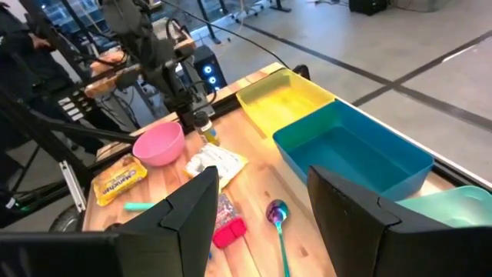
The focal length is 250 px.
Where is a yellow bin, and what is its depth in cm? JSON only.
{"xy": [279, 99], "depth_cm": 79.3}
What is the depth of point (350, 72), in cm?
230.1
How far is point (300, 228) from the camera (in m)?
0.450
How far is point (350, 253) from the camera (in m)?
0.080
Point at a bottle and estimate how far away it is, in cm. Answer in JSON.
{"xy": [202, 122], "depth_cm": 66.1}
